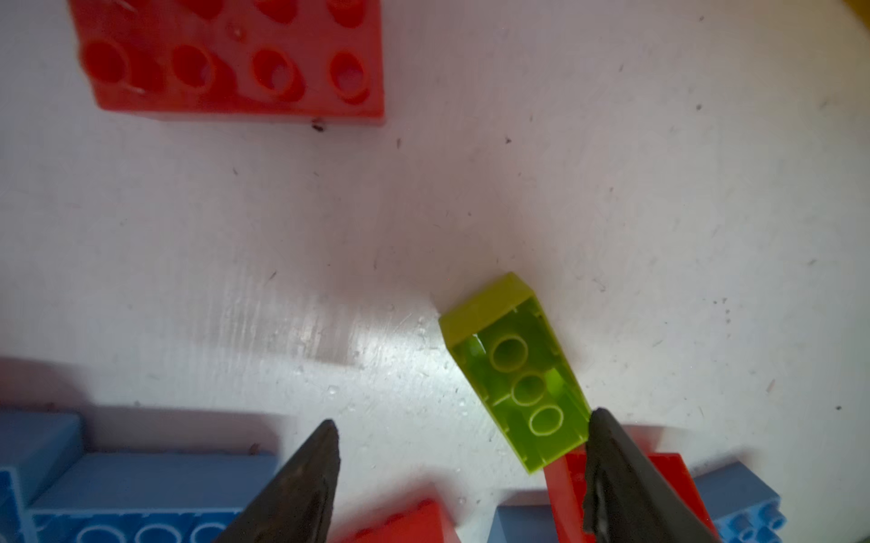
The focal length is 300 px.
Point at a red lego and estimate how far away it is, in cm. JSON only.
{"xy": [173, 59], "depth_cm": 6.4}
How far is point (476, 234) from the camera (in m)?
0.109
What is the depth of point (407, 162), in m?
0.099
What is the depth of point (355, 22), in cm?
7.0
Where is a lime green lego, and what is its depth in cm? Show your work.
Location: (503, 345)
Edge pixels: (474, 295), (571, 449)
Apparent span = √((571 − 474)² + (449 − 295)²) = 182 px
Physical span ≈ 6.7 cm
Depth = focal length × physical span ÷ apparent span = 300 × 6.7 ÷ 182 = 11.0 cm
